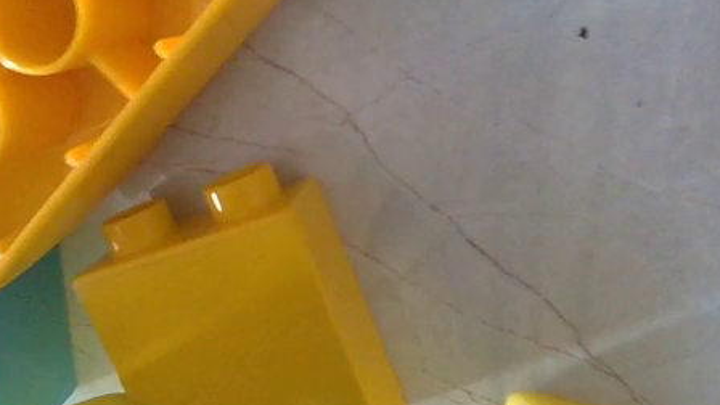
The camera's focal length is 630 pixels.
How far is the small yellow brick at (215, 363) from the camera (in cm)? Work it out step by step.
Physical size ≈ 3.4 cm
Endpoints: (131, 398), (366, 302)
Size in pixels = √((366 − 131)² + (398 − 302)²) = 254 px
Depth = focal length × physical size ÷ size in pixels = 630 × 3.4 ÷ 254 = 8.4 cm
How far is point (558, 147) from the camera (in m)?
0.080
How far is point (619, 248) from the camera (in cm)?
8.2
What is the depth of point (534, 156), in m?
0.080
